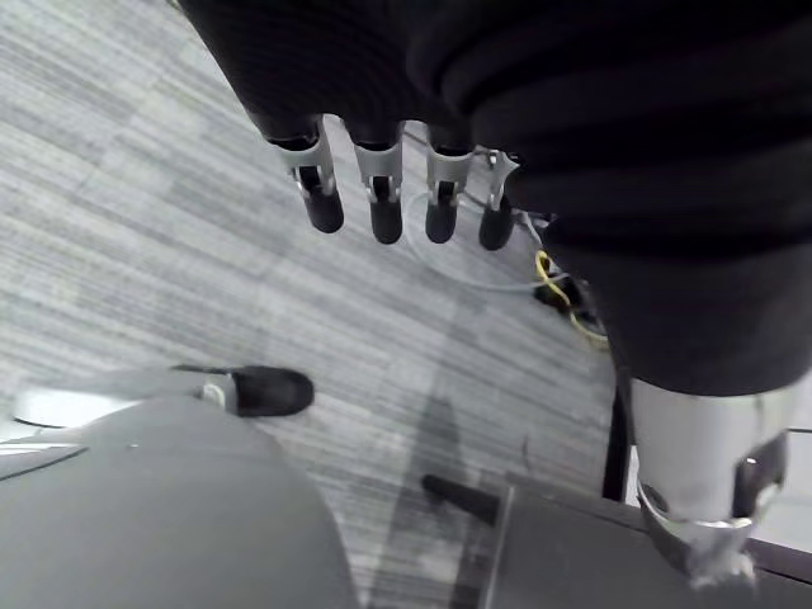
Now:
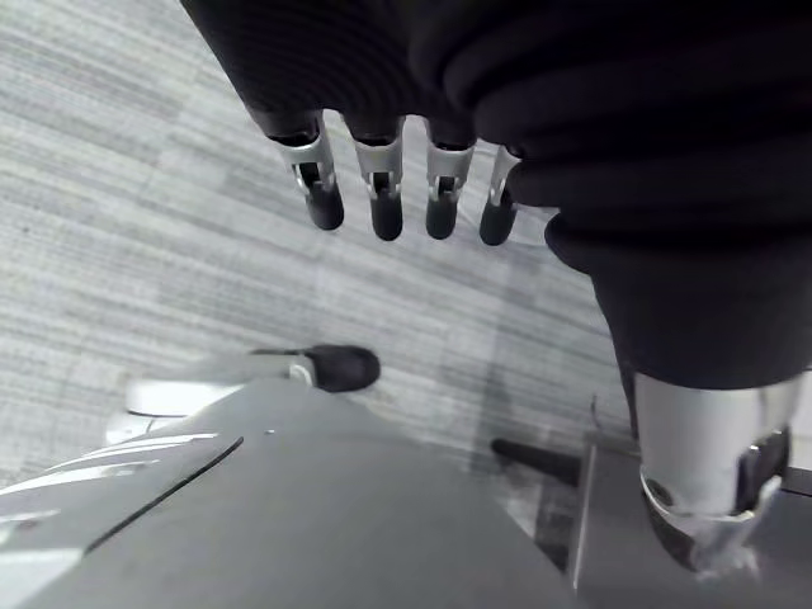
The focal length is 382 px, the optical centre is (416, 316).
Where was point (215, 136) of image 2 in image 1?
[167, 143]
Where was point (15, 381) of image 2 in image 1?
out of view
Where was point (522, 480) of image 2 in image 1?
[449, 519]
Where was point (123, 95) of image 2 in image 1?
[74, 91]
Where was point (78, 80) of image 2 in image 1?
[27, 70]
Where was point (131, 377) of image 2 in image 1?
[31, 383]
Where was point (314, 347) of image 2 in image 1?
[244, 366]
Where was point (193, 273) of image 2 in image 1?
[121, 278]
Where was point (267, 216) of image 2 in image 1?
[212, 228]
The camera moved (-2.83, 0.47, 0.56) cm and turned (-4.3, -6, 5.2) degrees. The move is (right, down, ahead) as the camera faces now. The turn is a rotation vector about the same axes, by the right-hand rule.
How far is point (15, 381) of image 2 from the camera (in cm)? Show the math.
Match in image 1: out of view, so can't triangulate
Depth ≈ 45.8 cm
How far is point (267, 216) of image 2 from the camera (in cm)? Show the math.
Match in image 1: (212, 228)
Lens distortion: small
With the camera's turn undone = (212, 228) rotated by (4.3, 6, -5.2) degrees = (250, 219)
Parallax in x = 250 - 267 = -17 px
Pixels from centre = 250 - 416 = -166 px
Depth = (focal length * move right - pixels from centre * move ahead) / parallax = (382 * (-2.83) - (-166) * 0.56) / (-17) = (-1081.06 - (-92.96)) / (-17) = -988.1 / (-17) = 58.1 cm
